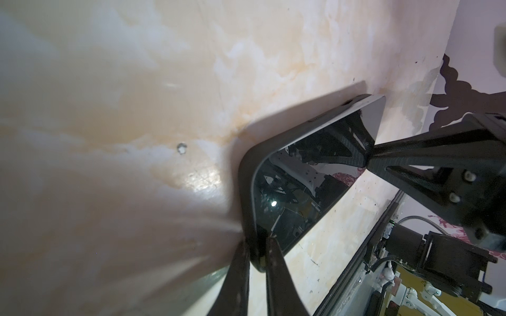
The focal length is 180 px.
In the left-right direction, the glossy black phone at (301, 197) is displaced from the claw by 1.1 inches right.
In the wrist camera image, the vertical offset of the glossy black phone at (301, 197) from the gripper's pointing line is 0.6 inches up.
